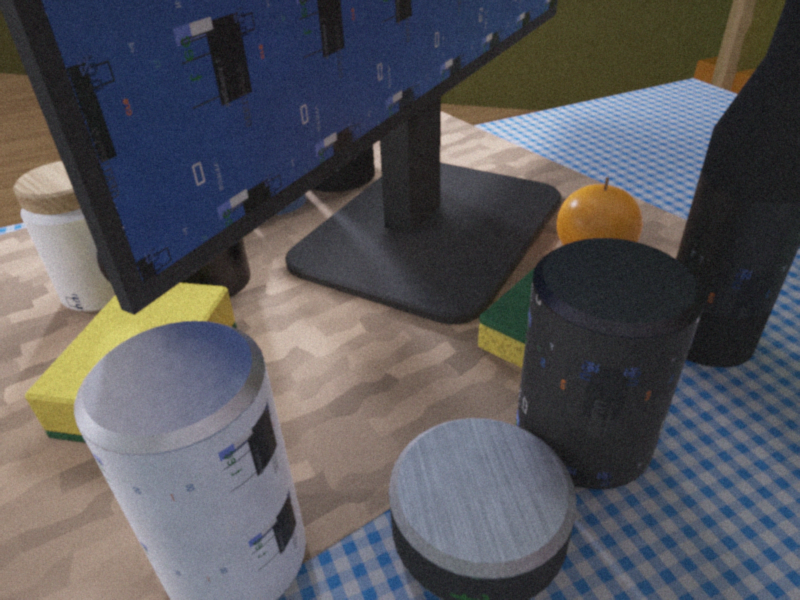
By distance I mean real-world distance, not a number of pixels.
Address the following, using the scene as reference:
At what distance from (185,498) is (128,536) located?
0.12 metres

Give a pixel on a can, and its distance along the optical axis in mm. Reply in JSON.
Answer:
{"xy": [197, 459], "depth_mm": 200}

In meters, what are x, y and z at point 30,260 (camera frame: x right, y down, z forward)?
(-0.309, -0.033, 0.509)

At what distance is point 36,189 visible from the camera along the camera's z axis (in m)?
0.39

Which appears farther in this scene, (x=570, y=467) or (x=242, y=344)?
(x=570, y=467)

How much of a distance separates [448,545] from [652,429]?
0.372ft

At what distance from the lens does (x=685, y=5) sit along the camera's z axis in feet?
8.10

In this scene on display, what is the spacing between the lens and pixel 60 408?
33.2cm

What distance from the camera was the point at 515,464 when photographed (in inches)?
11.22

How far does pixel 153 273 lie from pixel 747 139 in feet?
0.95

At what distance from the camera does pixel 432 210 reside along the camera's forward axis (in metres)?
0.53

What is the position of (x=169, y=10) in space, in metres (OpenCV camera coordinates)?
(-0.088, -0.110, 0.231)

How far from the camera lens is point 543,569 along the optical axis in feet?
0.83

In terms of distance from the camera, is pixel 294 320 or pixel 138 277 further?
pixel 294 320

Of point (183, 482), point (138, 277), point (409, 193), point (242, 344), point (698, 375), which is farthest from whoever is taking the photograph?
point (409, 193)

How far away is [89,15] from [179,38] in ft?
0.13

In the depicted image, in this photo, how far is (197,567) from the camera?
235 mm

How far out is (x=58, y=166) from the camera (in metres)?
0.42
